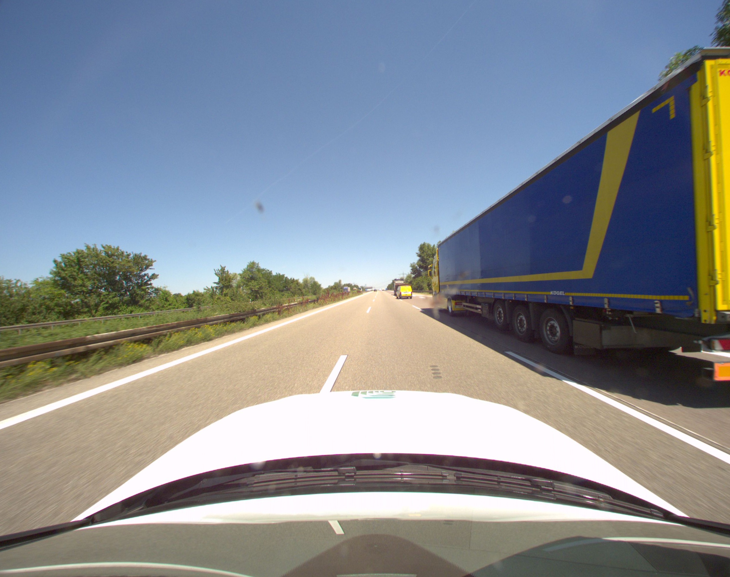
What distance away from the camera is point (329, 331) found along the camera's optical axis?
1012 cm

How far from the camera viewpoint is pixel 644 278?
12.4ft

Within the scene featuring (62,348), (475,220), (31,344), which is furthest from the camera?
(475,220)

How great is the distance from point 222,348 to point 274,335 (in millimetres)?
2262

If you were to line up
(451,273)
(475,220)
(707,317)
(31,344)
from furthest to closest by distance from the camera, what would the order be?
1. (451,273)
2. (475,220)
3. (31,344)
4. (707,317)

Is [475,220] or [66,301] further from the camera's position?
[66,301]

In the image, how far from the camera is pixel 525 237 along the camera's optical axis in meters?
6.79

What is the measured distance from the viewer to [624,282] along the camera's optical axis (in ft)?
13.5

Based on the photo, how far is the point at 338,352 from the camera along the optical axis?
21.9 ft

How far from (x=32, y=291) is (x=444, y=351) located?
118ft

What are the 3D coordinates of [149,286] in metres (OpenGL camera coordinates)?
(-28.81, 0.02, -35.76)

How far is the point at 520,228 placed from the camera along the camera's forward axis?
23.1ft

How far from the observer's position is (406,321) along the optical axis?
1220 centimetres

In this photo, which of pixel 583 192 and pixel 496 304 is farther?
pixel 496 304

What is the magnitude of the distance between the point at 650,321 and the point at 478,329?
5.23 metres

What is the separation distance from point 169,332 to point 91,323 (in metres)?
1.65

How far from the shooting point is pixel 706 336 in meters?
3.73

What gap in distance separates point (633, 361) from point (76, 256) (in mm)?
40689

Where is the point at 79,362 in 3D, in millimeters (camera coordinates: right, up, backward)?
(-5996, -1533, -5632)

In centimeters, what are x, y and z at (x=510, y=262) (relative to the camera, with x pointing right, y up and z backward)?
(392, 67, -763)

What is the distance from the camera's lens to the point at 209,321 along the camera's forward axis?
1007 centimetres

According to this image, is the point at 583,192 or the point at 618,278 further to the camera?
the point at 583,192

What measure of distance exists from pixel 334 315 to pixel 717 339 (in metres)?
14.9
